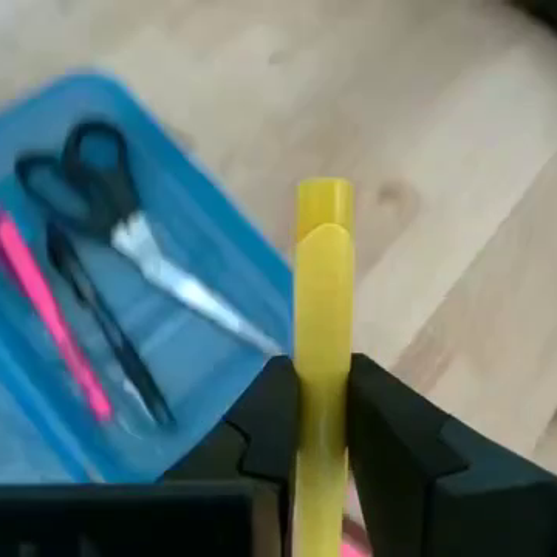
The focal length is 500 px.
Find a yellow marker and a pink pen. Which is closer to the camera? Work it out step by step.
Yellow marker: pixel (321, 294), depth ≈ 9.5 cm
Pink pen: pixel (50, 316), depth ≈ 26.8 cm
Depths: 9.5 < 26.8
Answer: yellow marker
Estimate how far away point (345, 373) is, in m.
0.10
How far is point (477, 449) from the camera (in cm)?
6.5
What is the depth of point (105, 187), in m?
0.29
